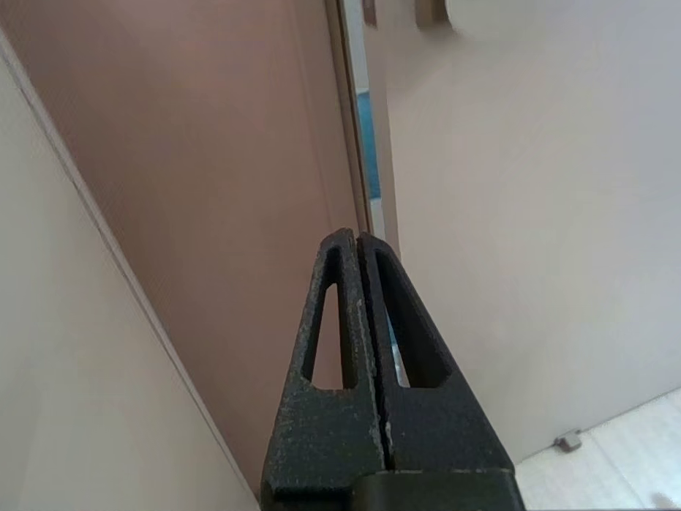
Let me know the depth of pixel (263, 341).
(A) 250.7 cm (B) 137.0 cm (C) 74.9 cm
(C) 74.9 cm
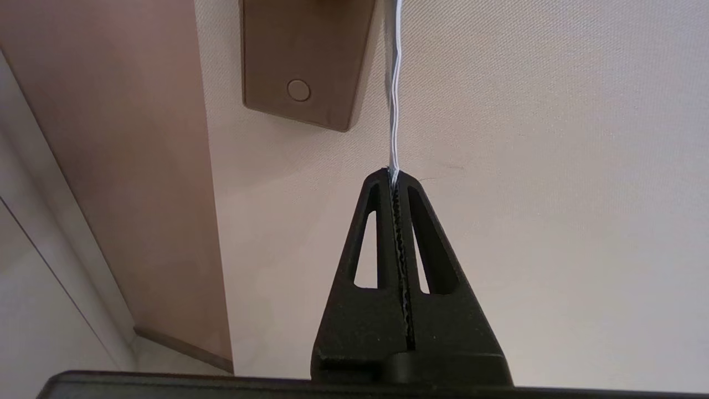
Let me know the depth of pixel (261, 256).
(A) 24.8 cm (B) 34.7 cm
(B) 34.7 cm
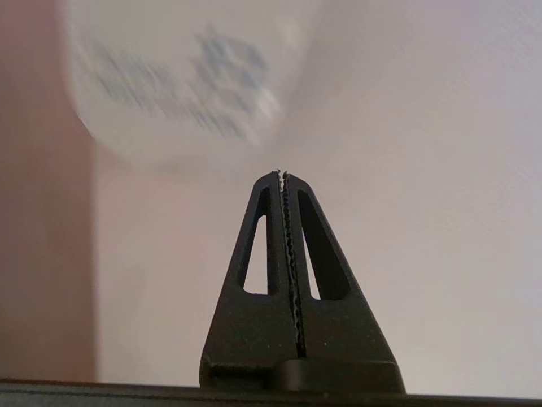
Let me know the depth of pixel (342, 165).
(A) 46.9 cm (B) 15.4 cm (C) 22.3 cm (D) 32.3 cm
(C) 22.3 cm
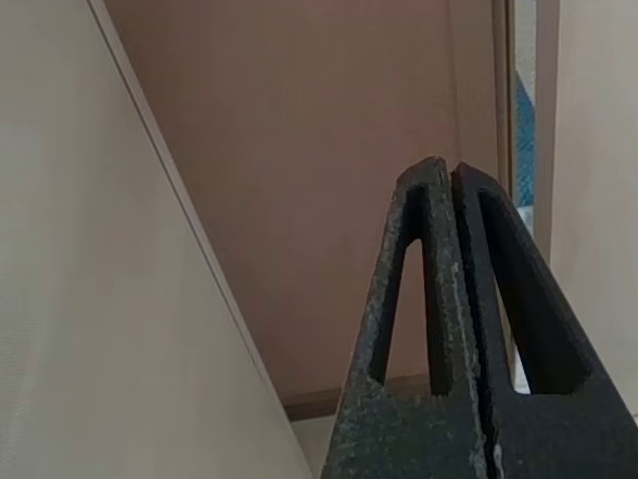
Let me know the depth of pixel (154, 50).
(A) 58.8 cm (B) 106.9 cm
(A) 58.8 cm
